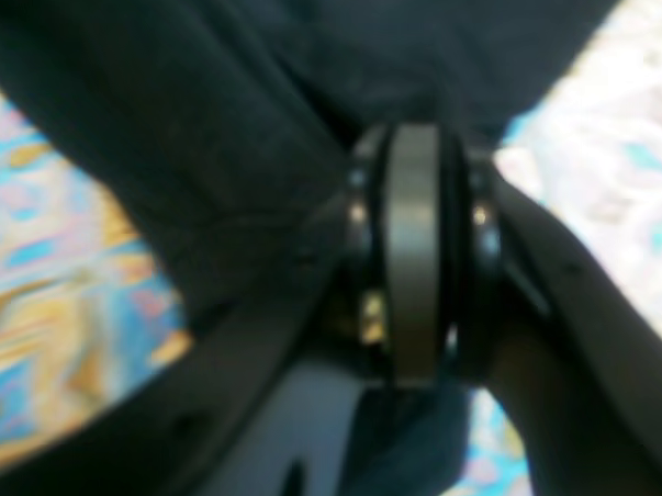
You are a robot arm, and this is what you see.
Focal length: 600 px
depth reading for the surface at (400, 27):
9.2 inches
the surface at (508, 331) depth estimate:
3.4 inches
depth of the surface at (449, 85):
9.0 inches
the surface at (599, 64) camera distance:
8.8 inches
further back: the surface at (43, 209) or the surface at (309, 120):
the surface at (43, 209)
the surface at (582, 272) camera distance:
3.0 inches
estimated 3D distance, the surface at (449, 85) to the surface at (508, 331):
6.4 inches
